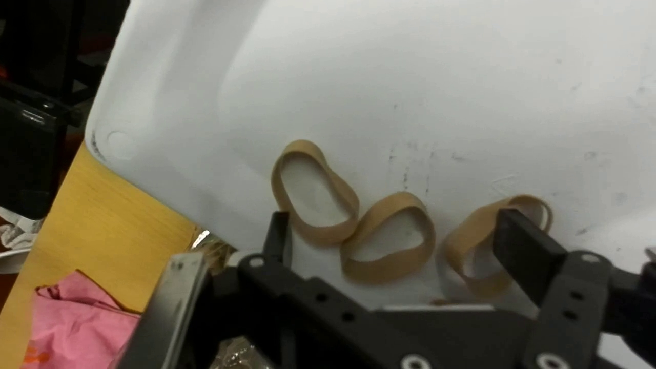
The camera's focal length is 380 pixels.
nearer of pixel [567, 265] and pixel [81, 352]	pixel [567, 265]
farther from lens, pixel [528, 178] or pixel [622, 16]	pixel [528, 178]
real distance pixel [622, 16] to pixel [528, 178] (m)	0.065
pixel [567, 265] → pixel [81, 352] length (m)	0.521
